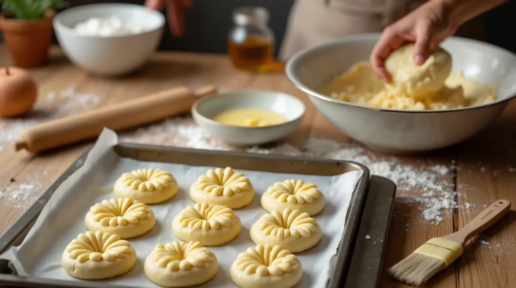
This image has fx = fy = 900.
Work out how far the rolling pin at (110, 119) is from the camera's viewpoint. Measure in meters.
1.24 meters
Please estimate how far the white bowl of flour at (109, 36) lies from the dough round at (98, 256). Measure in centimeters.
53 centimeters
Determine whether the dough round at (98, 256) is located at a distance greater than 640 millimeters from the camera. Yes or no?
Yes
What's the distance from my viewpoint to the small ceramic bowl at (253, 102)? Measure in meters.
1.30 meters
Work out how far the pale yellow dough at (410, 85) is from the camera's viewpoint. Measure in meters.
1.15 meters
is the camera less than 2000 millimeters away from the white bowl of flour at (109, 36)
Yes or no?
Yes
